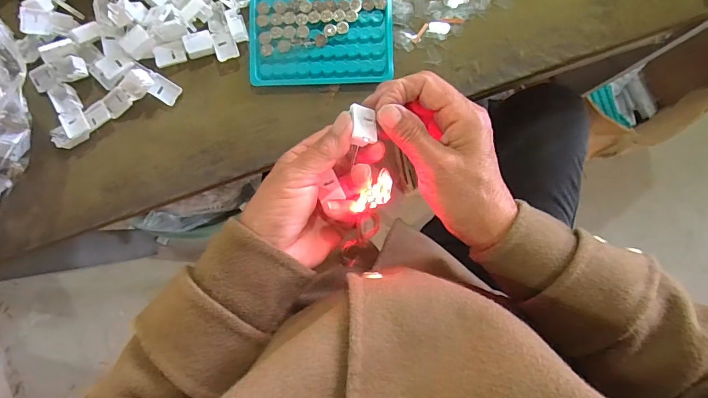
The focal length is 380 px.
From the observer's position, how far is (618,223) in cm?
96.8

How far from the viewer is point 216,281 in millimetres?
247

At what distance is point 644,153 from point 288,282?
1114 mm

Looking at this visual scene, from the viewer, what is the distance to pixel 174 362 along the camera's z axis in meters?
0.232

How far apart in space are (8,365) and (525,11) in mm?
1412

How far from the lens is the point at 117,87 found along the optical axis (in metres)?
0.336

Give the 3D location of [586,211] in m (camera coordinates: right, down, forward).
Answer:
(0.618, 0.033, 1.009)

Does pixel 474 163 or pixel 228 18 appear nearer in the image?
pixel 474 163

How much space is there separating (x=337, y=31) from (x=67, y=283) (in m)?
1.060

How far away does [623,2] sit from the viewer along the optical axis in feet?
1.121

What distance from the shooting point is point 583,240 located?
0.252 metres

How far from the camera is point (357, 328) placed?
20.2cm

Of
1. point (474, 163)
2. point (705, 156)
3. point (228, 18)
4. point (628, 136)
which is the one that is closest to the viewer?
point (474, 163)

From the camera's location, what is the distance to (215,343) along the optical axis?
0.237 metres

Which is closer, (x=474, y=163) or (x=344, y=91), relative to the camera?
(x=474, y=163)

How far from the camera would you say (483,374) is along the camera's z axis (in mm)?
181

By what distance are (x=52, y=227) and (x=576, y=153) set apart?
0.514 metres

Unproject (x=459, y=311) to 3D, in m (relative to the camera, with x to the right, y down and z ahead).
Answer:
(0.060, 0.064, 0.217)

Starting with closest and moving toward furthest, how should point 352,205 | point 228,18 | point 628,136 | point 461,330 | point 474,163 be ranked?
point 461,330
point 474,163
point 352,205
point 228,18
point 628,136

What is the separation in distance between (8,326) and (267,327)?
1.173 metres

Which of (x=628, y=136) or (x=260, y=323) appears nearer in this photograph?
(x=260, y=323)

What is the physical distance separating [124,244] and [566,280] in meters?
0.946

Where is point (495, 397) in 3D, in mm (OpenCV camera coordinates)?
(63, 89, 170)
